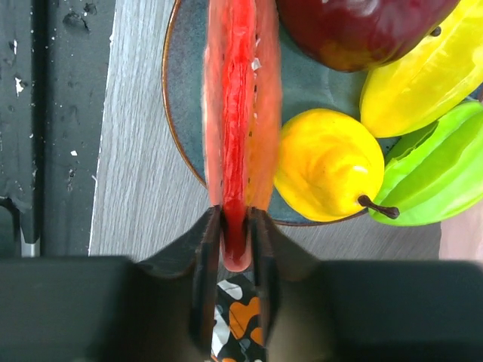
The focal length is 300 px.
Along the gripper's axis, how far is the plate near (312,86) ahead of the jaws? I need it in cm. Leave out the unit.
8.9
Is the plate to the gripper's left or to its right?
right
